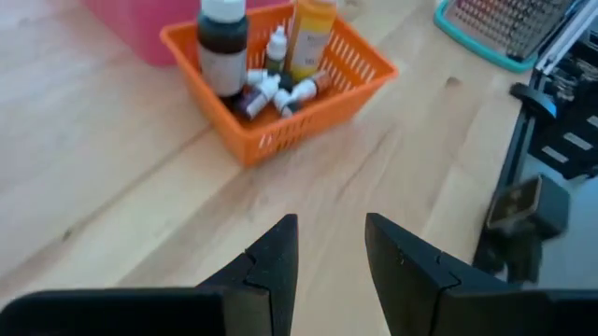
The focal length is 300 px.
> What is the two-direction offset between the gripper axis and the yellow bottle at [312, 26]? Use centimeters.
0.2 cm to the left, 8.2 cm up.
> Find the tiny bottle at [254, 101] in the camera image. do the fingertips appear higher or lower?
Lower.
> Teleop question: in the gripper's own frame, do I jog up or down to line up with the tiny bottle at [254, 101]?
Up.
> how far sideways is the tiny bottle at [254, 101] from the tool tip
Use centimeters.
4.9 cm to the left.
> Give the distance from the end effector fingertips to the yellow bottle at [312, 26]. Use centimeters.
18.8 cm.
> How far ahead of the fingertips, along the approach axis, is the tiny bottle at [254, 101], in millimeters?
153 mm.
